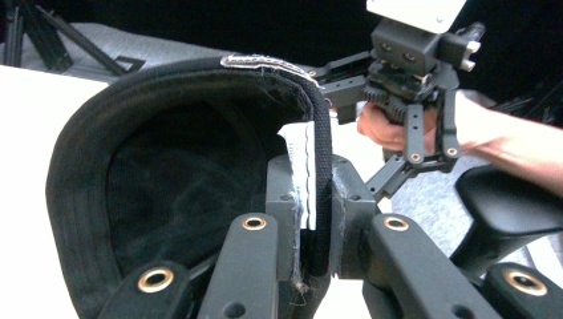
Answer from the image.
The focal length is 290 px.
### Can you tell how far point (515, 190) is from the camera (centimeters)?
33.0 centimeters

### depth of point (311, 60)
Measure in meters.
1.293 meters

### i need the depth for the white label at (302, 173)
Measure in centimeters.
9.4 centimeters

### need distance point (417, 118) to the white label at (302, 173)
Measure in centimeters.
13.9 centimeters

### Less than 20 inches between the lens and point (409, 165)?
yes

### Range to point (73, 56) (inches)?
55.7 inches

